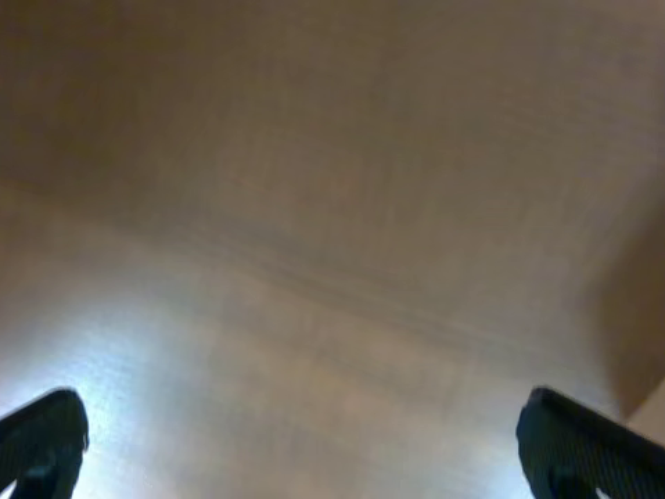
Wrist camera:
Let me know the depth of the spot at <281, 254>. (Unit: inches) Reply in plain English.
Maybe 14.3 inches.
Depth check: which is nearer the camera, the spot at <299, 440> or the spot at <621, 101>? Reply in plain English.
The spot at <621, 101> sits closer.
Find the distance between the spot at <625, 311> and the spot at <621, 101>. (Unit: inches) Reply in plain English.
approx 6.0 inches
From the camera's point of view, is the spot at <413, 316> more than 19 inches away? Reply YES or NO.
NO
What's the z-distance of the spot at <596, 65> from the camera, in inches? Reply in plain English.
The camera is 12.8 inches from the spot at <596, 65>.
